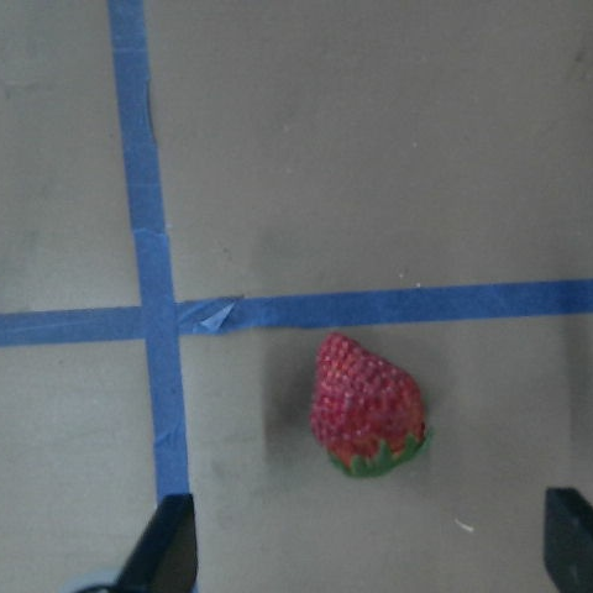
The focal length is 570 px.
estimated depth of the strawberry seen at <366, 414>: 15.1 centimetres
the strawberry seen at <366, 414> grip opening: 3.3 centimetres
